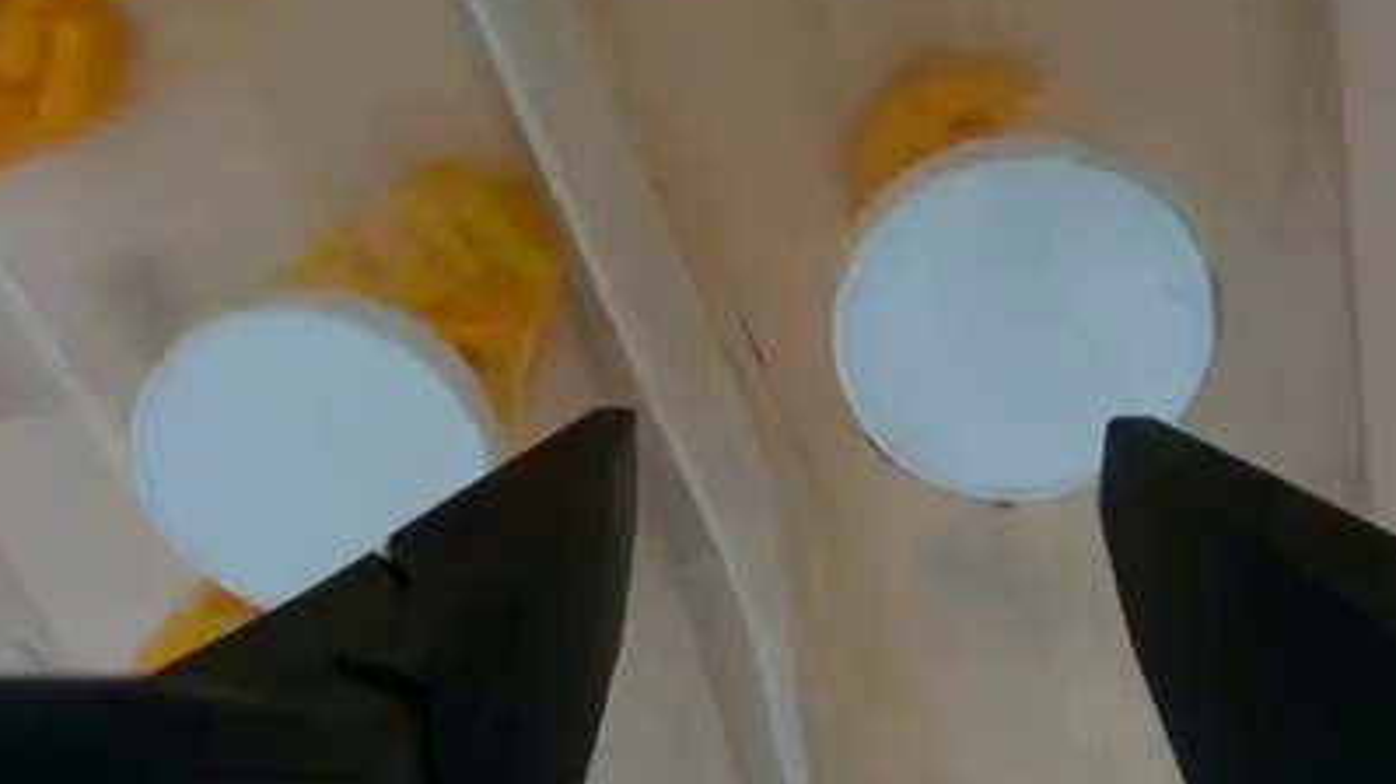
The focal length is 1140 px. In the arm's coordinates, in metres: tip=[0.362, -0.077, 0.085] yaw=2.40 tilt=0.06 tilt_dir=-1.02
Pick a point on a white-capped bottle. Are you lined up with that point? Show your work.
White-capped bottle: at (1023, 316)
Spot straight below the gripper: (888, 363)
Gap right in the picture ≈ 0.015 m
Gap up in the picture ≈ 0.006 m
Picture right, in the arm's axes = (cos(yaw), sin(yaw)) = (cos(2.40), sin(2.40)) = (-0.737, 0.675)
Picture up, in the arm's axes = (-sin(yaw), cos(yaw)) = (-0.675, -0.737)
Move = gap right * picture right + gap up * picture up = 0.015 * (-0.737, 0.675) + 0.006 * (-0.675, -0.737) = (-0.015, 0.006) m
New position = tip + move = (0.362, -0.077) + (-0.015, 0.006) = (0.347, -0.071) m
Distance to move = sqrt((-0.015)^2 + 0.006^2) = 0.016 m
Lined up (within 0.02 m)? 0.016 < 0.02, so yes
